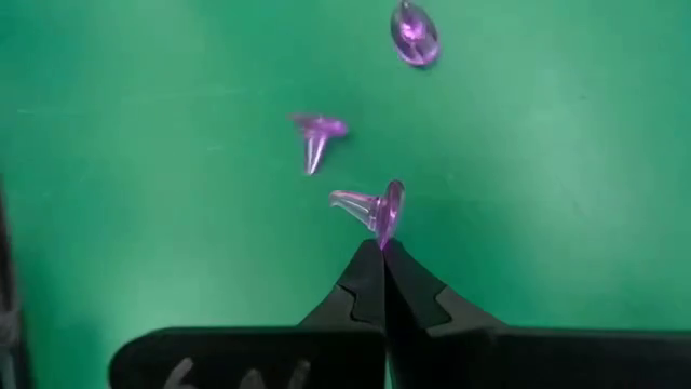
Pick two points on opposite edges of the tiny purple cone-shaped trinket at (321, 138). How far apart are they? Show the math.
Real size ≈ 1.7 cm
Edge pixels: (305, 143), (346, 133)
Apparent size = √((346 − 305)² + (143 − 133)²) = 42 px
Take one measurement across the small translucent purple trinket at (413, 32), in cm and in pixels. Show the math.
Real size ≈ 1.4 cm
Edge pixels: (396, 42), (433, 23)
Apparent size = √((433 − 396)² + (42 − 23)²) = 42 px
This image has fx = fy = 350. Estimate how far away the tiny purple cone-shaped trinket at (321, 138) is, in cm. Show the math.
Depth = focal length × real size ÷ apparent size = 350 × 1.7 ÷ 42 = 14.2 cm
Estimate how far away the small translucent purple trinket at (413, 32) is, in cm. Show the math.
Depth = focal length × real size ÷ apparent size = 350 × 1.4 ÷ 42 = 11.7 cm
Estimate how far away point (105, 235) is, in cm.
16.9
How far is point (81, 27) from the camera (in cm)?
17.9
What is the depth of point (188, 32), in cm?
15.8
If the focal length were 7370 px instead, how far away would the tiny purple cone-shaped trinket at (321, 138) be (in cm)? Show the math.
Depth = focal length × real size ÷ apparent size = 7370 × 1.7 ÷ 42 = 298.3 cm
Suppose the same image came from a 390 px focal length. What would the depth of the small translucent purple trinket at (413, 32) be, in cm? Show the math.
Depth = focal length × real size ÷ apparent size = 390 × 1.4 ÷ 42 = 13.0 cm
